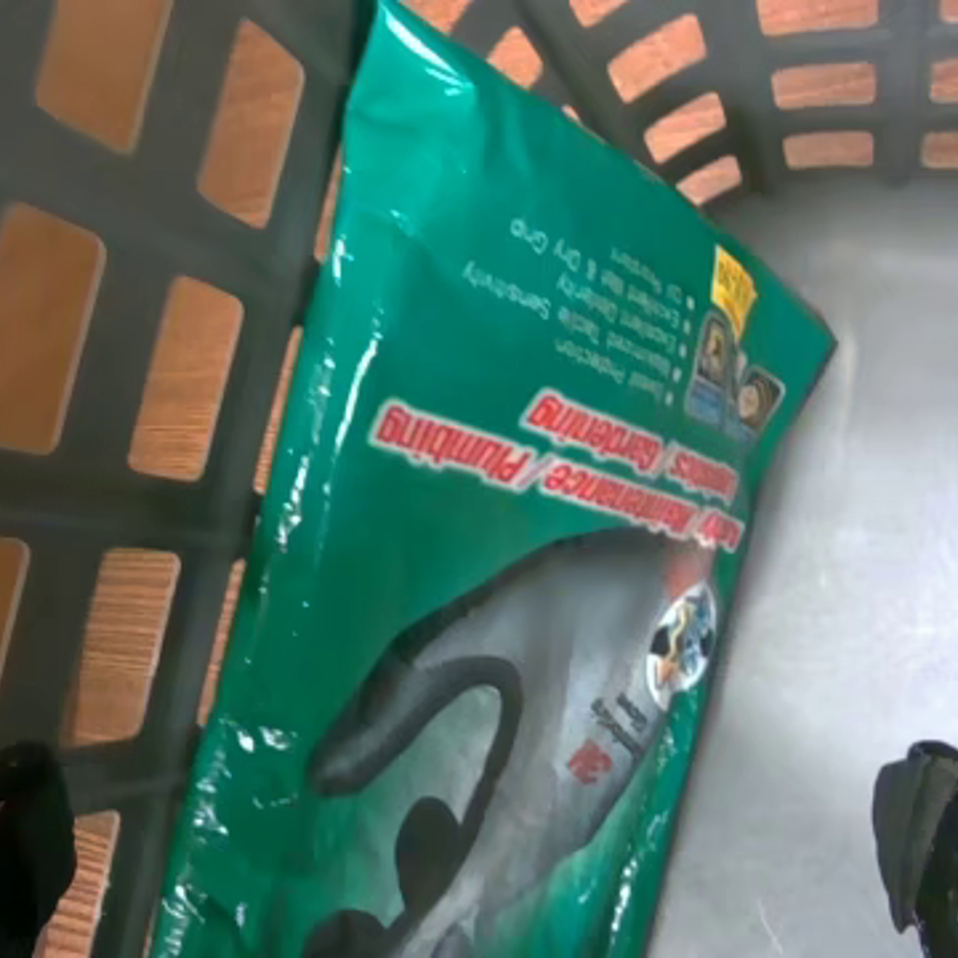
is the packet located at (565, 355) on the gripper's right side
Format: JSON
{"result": true}

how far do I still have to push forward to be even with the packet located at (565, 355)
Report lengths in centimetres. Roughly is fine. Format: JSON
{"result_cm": 6}

